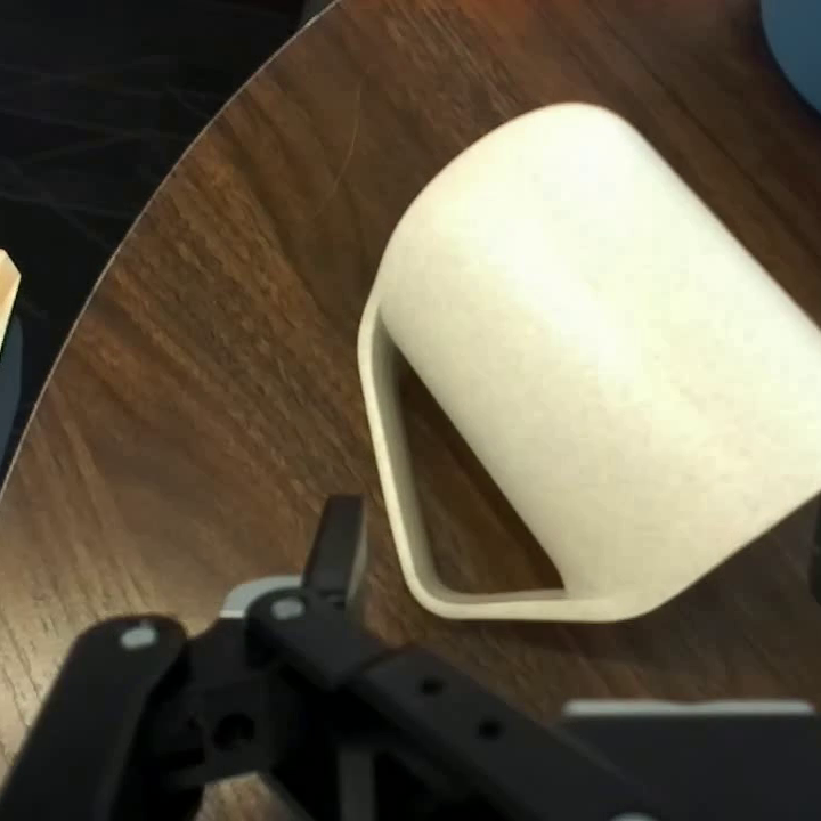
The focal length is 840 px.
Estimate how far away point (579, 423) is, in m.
0.158
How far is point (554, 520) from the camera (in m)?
0.168
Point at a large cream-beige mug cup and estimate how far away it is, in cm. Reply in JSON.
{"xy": [616, 355], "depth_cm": 15.5}
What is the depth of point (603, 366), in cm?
15.6
